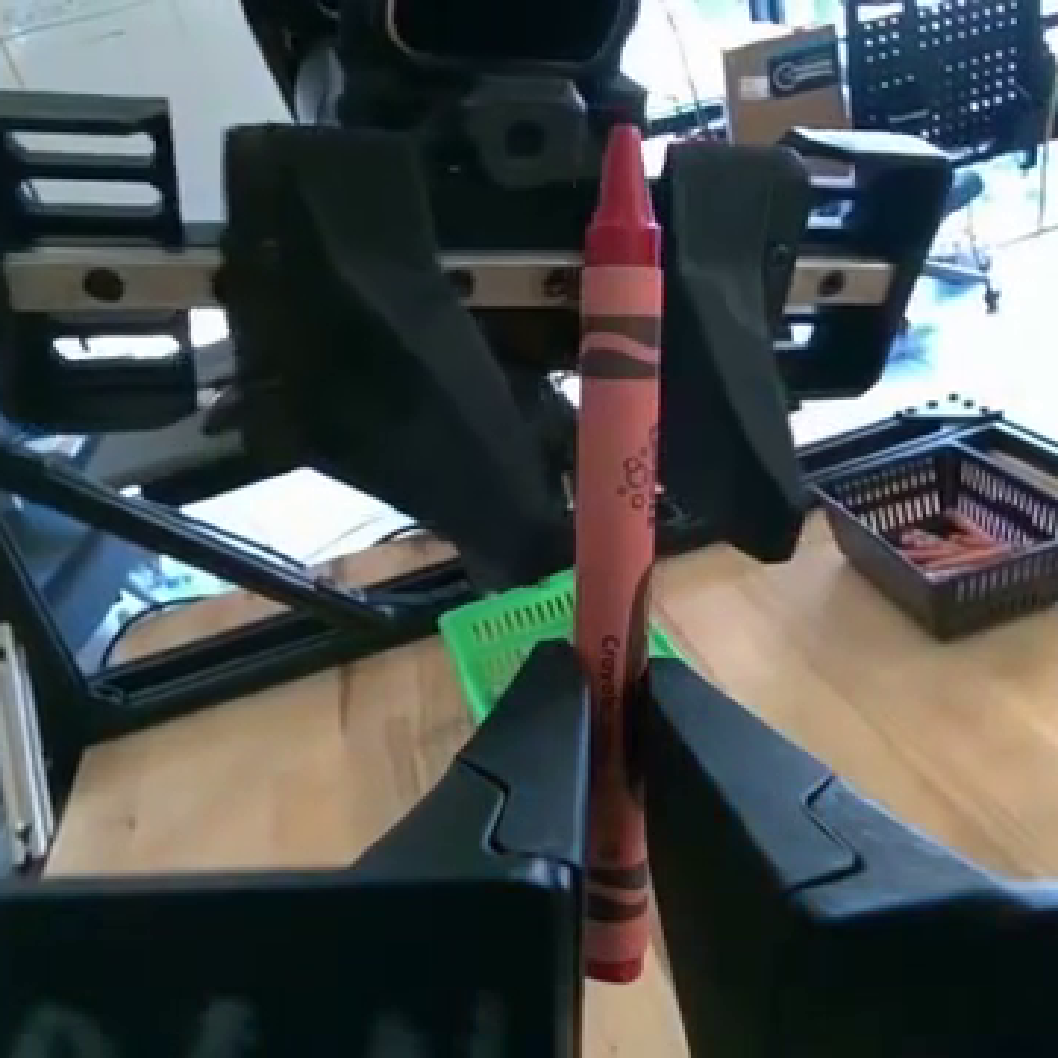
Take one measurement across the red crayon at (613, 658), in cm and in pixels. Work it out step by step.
Actual span ≈ 8.7 cm
Endpoints: (606, 980), (625, 128)
Apparent span = √((625 − 606)² + (980 − 128)²) = 852 px
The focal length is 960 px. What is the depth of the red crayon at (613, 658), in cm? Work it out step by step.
Depth = focal length × actual span / apparent span = 960 × 8.7 / 852 = 9.8 cm
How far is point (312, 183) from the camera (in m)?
0.142
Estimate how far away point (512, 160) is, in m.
0.178
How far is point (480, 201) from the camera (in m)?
0.177
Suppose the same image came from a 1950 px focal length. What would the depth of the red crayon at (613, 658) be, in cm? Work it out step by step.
Depth = focal length × actual span / apparent span = 1950 × 8.7 / 852 = 19.9 cm
